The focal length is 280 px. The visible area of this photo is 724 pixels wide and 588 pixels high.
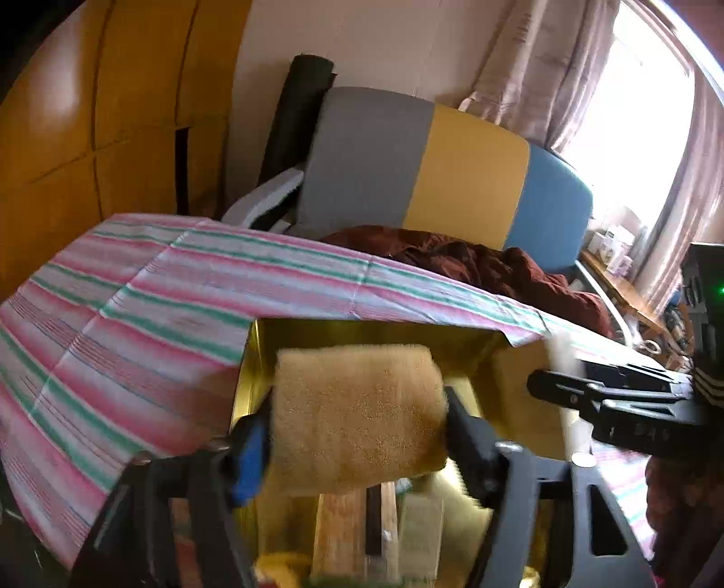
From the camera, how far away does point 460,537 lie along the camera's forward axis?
0.546ft

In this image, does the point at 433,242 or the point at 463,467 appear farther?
the point at 433,242

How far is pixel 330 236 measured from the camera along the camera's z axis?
2.365 ft

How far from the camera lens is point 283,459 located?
83 mm

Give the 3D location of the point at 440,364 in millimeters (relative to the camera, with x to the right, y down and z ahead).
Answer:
(94, 55, 310)

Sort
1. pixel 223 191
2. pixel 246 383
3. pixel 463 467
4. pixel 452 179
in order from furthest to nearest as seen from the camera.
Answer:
1. pixel 223 191
2. pixel 452 179
3. pixel 246 383
4. pixel 463 467

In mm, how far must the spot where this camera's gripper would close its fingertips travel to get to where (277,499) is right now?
130

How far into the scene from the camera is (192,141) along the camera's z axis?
77.6 centimetres

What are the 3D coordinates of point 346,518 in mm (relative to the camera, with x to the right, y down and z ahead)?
(-8, 123, 137)

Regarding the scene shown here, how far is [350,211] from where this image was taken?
0.911 meters

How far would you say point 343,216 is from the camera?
3.032 ft

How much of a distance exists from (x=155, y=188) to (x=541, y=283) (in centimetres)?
126.0

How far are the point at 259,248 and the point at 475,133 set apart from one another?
2.714 ft

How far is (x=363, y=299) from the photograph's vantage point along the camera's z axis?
37.4 centimetres

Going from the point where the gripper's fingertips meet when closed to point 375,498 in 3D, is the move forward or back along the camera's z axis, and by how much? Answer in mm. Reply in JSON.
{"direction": "forward", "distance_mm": 20}

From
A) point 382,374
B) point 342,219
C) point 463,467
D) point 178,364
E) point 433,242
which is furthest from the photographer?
point 342,219

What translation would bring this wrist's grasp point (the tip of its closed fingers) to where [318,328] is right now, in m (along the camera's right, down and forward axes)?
(-0.039, -0.023, 0.130)

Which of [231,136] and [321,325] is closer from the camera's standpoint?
[321,325]

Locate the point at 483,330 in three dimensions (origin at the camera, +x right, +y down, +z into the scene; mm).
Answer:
(140, 16, 292)

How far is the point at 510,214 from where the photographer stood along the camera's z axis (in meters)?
0.841

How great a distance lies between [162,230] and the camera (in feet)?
1.365

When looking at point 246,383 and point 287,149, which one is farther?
point 287,149

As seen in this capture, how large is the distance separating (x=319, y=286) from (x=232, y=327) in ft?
0.442

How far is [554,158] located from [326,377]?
1186 mm

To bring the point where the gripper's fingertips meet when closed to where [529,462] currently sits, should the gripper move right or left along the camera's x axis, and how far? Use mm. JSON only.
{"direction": "right", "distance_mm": 47}

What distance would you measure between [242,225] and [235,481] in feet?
1.915

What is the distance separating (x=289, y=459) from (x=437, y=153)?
0.959 m
